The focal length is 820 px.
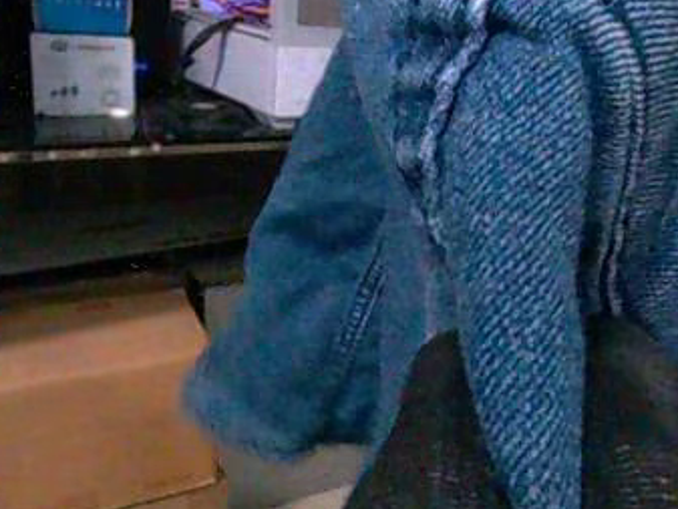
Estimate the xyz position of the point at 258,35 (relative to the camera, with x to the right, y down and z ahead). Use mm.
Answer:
(-93, -261, 998)

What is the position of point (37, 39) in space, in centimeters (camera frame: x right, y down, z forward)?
(-33.0, -23.8, 96.1)

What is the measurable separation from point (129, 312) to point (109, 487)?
222mm

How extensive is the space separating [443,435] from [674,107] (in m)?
0.044

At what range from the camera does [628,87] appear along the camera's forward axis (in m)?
0.074

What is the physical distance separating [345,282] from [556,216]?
135 millimetres

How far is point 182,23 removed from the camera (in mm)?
1154

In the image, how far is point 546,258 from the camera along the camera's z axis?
0.225ft

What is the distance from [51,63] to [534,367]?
995mm

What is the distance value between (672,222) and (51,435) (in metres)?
0.988

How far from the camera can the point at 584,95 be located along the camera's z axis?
0.074 m

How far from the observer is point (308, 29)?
0.964 m

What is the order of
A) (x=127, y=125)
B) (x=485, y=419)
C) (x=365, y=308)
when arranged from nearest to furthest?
(x=485, y=419) → (x=365, y=308) → (x=127, y=125)

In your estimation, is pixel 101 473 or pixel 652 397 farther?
pixel 101 473

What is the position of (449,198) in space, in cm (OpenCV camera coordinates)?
(1.0, -0.5, 7.5)

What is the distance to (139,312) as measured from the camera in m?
1.113

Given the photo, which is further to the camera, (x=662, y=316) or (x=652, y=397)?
(x=662, y=316)

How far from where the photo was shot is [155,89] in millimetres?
1110

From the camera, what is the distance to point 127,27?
1.004 metres

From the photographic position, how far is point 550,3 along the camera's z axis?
74mm

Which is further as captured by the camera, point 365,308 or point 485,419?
point 365,308

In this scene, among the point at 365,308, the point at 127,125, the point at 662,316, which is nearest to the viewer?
the point at 662,316
